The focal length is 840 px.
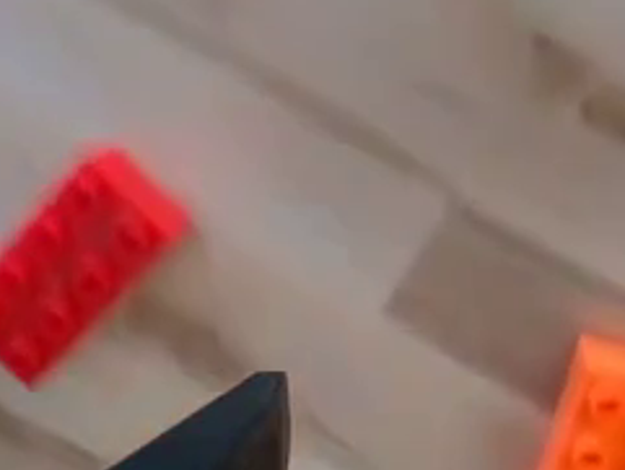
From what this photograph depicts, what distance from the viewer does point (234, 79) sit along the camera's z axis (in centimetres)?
23.3

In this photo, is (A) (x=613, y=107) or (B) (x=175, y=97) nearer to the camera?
(A) (x=613, y=107)

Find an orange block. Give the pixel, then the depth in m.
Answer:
(602,455), 0.215 m

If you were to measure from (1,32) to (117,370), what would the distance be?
10.1cm

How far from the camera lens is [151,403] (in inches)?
10.30

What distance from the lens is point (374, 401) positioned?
0.248m

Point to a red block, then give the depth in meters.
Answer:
[68, 258], 0.231 meters

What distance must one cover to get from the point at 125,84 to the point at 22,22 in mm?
32

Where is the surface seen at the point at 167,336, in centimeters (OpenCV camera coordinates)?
(-4.2, 3.0, 25.5)

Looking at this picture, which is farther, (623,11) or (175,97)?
(175,97)

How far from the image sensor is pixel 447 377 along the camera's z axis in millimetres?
243

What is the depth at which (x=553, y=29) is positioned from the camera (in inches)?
8.44

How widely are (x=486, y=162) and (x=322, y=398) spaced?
8.5 cm

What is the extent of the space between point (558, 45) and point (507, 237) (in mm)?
53

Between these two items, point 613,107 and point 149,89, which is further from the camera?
point 149,89

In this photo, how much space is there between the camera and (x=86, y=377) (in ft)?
0.864

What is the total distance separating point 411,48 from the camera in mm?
222

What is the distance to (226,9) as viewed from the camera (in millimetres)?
228

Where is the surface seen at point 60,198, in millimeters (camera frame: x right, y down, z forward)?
(-64, -9, 226)
